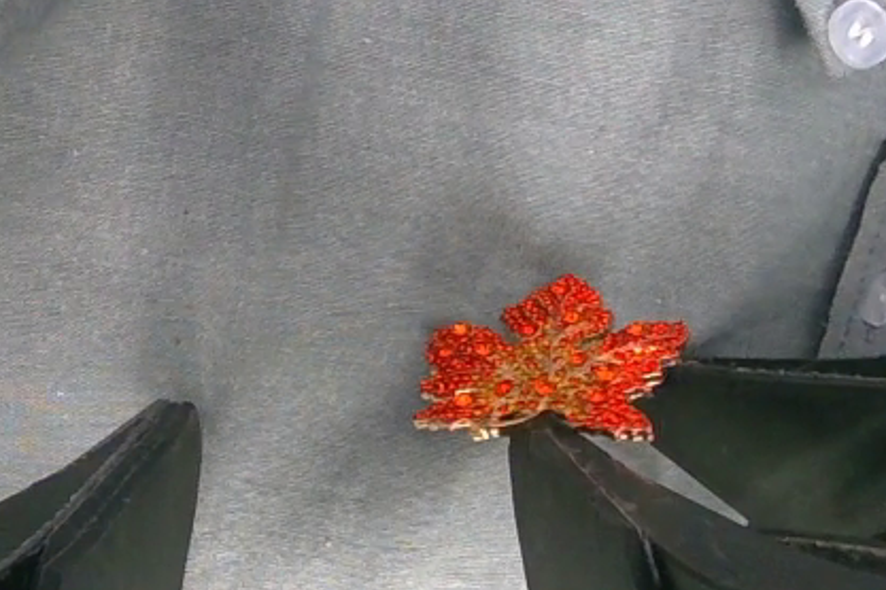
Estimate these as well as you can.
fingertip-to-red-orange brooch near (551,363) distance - 3.7 cm
